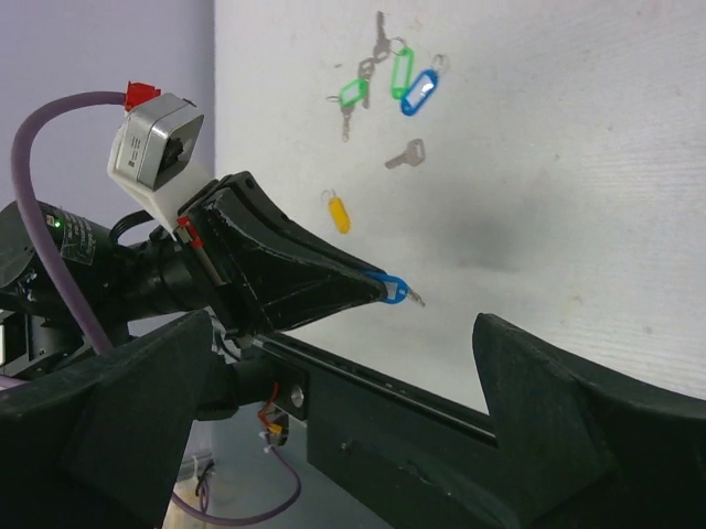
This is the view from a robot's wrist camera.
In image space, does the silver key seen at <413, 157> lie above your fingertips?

Yes

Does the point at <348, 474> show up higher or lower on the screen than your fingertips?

Lower

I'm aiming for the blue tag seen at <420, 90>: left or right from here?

Right

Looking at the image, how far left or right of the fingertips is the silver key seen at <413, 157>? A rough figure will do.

Right 63 millimetres

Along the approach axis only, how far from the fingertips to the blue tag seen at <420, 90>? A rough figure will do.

303 millimetres

